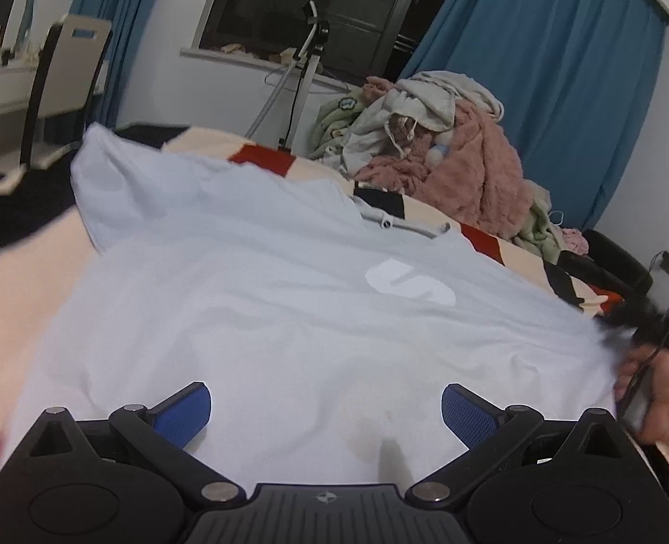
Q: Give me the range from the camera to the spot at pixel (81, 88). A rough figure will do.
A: 93 cm.
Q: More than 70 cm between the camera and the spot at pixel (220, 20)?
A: Yes.
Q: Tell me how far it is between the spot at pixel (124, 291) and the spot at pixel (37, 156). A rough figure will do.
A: 128 cm.
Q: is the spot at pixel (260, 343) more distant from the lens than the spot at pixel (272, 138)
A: No.
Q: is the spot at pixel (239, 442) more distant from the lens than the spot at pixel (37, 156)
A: No.
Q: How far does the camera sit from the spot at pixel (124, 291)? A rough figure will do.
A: 20 cm.
